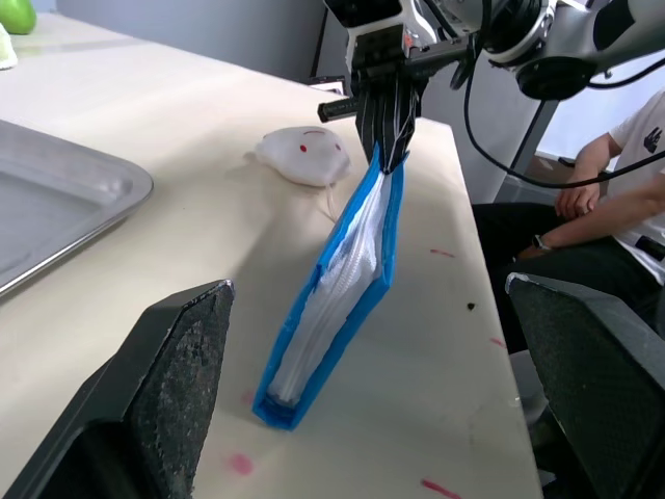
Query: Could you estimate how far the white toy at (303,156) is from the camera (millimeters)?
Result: 373 millimeters.
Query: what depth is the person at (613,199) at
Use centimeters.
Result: 98.6 centimeters.
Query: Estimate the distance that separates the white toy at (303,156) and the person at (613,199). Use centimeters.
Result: 93.8 centimeters.
